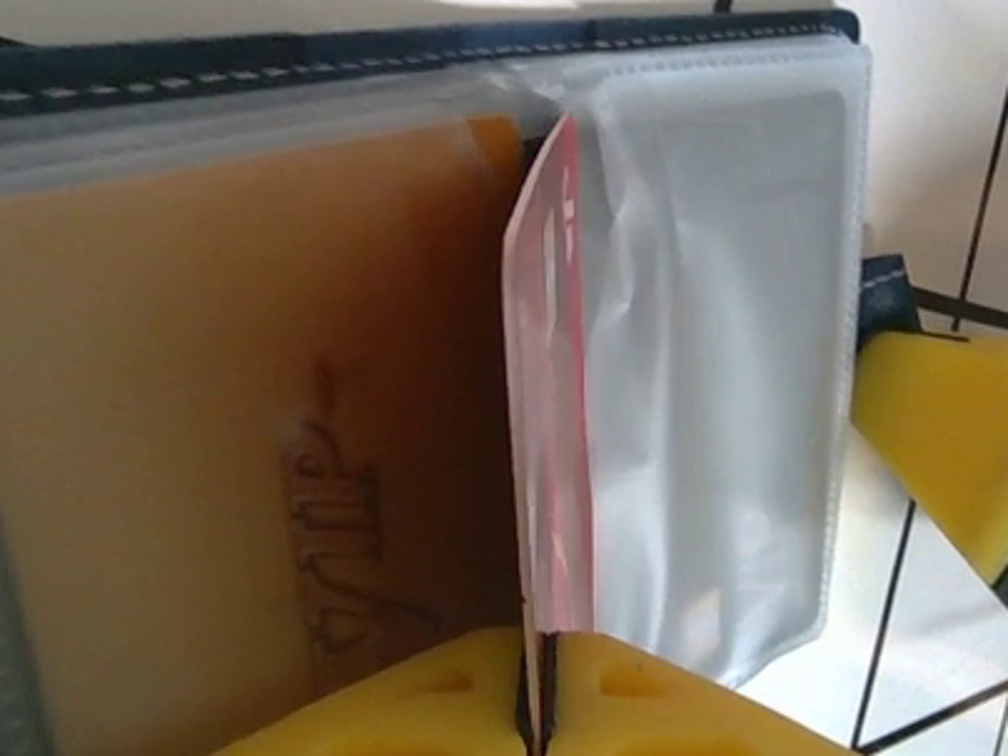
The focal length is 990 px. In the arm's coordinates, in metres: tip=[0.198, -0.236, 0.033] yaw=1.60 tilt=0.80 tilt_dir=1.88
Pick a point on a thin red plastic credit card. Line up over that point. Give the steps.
Thin red plastic credit card: pixel (550, 392)
Where the gripper would land: (447, 626)
Error right in the picture ≈ 0.011 m
Error up in the picture ≈ 0.024 m
Picture right, in the arm's axes = (cos(yaw), sin(yaw)) = (cos(1.60), sin(1.60)) = (-0.029, 1.000)
Picture up, in the arm's axes = (-sin(yaw), cos(yaw)) = (-1.000, -0.029)
Move = error right × picture right + error up × picture up = 0.011 × (-0.029, 1.000) + 0.024 × (-1.000, -0.029) = (-0.024, 0.010) m
Goal = tip + move = (0.198, -0.236) + (-0.024, 0.010) = (0.174, -0.226) m
Length of the move = √((-0.024)² + 0.010²) = 0.026 m
Already lined up (within 0.02 m)? 0.026 ≥ 0.02, so no
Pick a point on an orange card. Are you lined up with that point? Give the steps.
Orange card: pixel (205, 442)
Where the gripper would land: (447, 626)
Error right in the picture ≈ -0.023 m
Error up in the picture ≈ 0.026 m
Picture right, in the arm's axes = (cos(yaw), sin(yaw)) = (cos(1.60), sin(1.60)) = (-0.029, 1.000)
Picture up, in the arm's axes = (-sin(yaw), cos(yaw)) = (-1.000, -0.029)
Move = error right × picture right + error up × picture up = -0.023 × (-0.029, 1.000) + 0.026 × (-1.000, -0.029) = (-0.025, -0.024) m
Goal = tip + move = (0.198, -0.236) + (-0.025, -0.024) = (0.173, -0.260) m
Length of the move = √((-0.025)² + (-0.024)²) = 0.035 m
Lined up (within 0.02 m)? 0.035 ≥ 0.02, so no
